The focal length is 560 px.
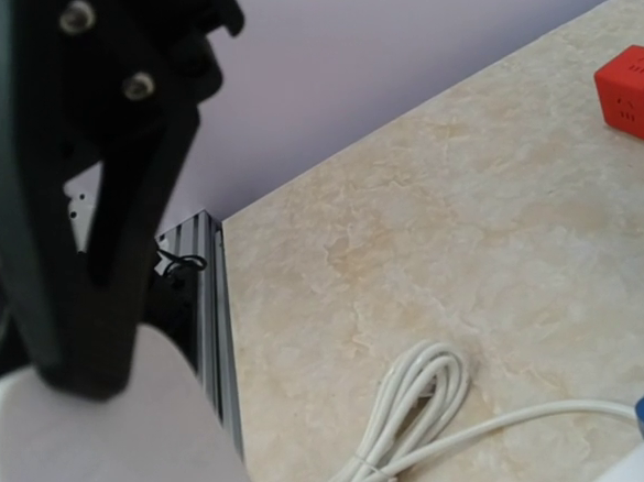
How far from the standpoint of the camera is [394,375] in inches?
14.34

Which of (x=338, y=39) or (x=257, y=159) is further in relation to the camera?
(x=257, y=159)

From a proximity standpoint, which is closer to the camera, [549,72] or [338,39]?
[549,72]

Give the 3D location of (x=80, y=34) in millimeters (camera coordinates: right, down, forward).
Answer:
(-45, -38, 96)

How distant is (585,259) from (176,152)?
0.37 m

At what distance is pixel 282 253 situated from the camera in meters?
0.61

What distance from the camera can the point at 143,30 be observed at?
117mm

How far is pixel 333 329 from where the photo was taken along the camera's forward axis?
1.606ft

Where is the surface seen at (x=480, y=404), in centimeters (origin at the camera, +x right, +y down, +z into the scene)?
(10.8, 11.1, 36.5)

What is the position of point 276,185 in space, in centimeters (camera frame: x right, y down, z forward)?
(-6.4, -7.9, 79.1)

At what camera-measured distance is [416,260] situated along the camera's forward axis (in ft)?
1.64

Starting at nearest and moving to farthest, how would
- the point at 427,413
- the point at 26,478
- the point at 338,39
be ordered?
the point at 26,478 < the point at 427,413 < the point at 338,39

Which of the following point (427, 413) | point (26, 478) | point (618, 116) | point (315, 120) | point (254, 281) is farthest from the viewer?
point (315, 120)

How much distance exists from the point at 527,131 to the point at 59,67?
1.771ft

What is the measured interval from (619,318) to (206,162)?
561 mm

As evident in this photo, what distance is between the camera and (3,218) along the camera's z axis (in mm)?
72

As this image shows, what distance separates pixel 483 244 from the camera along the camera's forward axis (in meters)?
0.47

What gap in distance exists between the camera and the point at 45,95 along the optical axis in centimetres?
8.1

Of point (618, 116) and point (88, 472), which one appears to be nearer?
point (88, 472)

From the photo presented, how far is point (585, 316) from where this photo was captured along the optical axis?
371 millimetres

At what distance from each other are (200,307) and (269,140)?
0.26 metres

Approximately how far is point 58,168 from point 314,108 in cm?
67.5

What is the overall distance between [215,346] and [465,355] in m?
0.26
